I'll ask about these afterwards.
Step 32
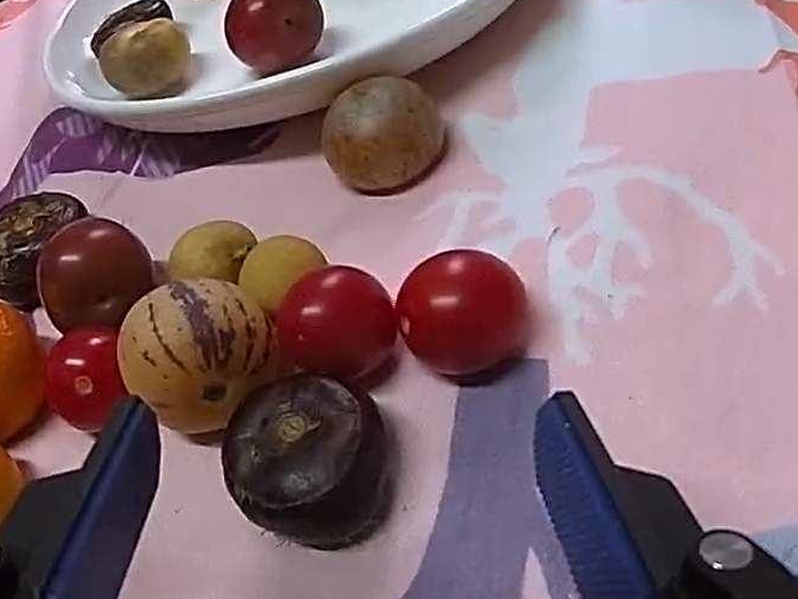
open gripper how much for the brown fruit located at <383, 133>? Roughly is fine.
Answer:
4 centimetres
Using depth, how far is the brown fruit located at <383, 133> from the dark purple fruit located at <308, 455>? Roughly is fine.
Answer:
11 centimetres
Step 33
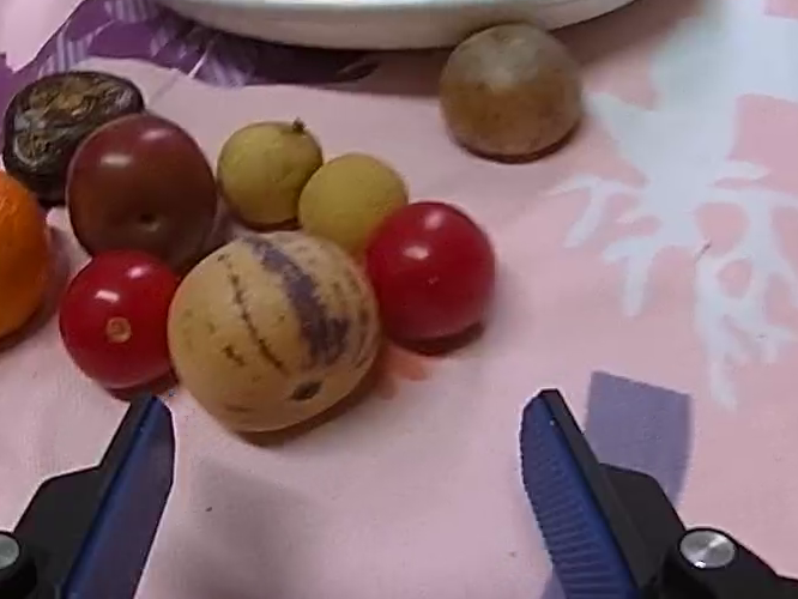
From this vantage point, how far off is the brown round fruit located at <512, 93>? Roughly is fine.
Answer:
19 centimetres
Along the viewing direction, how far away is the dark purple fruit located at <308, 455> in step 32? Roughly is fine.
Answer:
16 centimetres
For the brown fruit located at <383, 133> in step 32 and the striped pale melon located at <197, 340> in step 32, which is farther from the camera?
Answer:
the brown fruit
